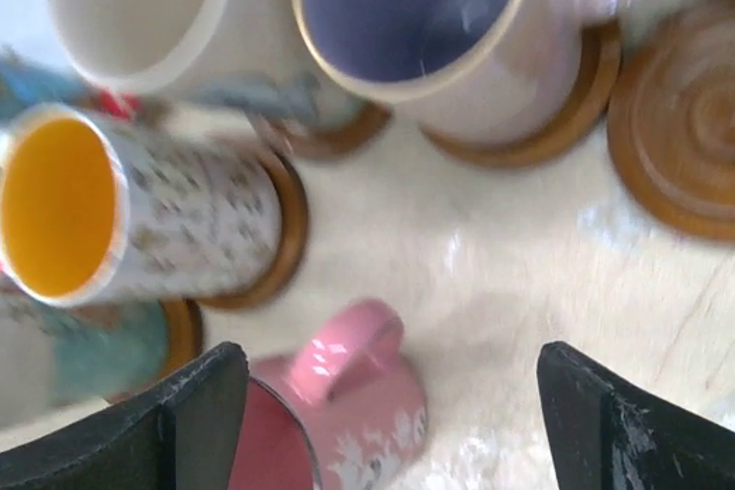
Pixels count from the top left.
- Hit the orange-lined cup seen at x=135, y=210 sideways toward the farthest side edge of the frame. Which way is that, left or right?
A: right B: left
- A
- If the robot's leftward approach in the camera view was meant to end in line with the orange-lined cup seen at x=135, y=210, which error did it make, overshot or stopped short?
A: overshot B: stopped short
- B
